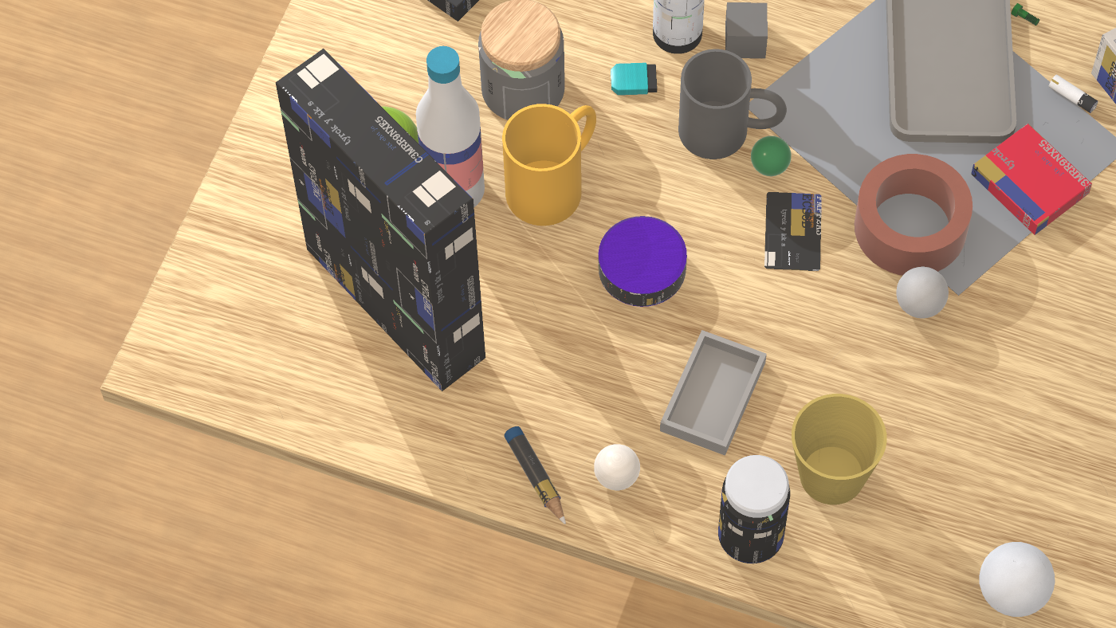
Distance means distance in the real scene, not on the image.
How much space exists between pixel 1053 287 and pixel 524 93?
0.546 metres

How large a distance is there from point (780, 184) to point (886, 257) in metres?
0.140

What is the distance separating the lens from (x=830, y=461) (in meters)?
2.602

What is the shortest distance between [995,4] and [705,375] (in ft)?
1.702

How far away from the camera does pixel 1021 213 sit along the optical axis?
2709 millimetres

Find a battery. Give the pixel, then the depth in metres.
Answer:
(1073, 93), 2.775 metres

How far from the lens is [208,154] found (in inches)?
138.80

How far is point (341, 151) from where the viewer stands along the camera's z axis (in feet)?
7.939

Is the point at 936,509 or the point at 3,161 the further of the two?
the point at 3,161

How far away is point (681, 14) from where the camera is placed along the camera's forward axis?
9.045 feet

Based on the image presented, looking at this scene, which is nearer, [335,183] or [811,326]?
[335,183]

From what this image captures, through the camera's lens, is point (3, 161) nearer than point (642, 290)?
No

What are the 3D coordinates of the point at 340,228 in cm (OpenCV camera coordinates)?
(-20.0, -7.9, 257.5)

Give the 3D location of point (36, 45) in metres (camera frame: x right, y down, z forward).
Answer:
(-0.674, -0.348, 3.606)

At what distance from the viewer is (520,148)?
272.2cm

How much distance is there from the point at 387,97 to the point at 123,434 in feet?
2.432

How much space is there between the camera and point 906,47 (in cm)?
281.5

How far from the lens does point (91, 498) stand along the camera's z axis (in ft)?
10.844
